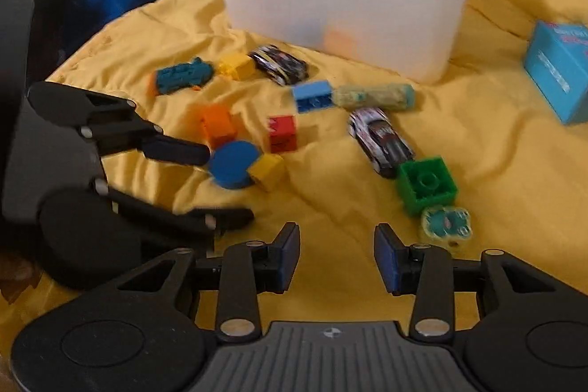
Input: I need the width of the small yellow brick at (268, 170).
a. 7.9 cm
b. 1.3 cm
c. 4.4 cm
d. 2.4 cm
Output: d.
Input: Tell me if the green brick at (424, 182) would slide into a 7 cm opening without touching the sides.
a. No
b. Yes
Output: b.
Input: Judging from the image, how far is the green brick at (424, 182) from the small yellow brick at (268, 170)?
a. 10.3 cm
b. 4.3 cm
c. 2.8 cm
d. 6.6 cm
Output: a.
Input: What is the depth value of the small yellow brick at (268, 170)?
a. 21.4 cm
b. 38.4 cm
Output: a.
Input: What depth does the camera see the green brick at (424, 182) at?
a. 11.6 cm
b. 39.0 cm
c. 71.5 cm
d. 21.3 cm
Output: d.
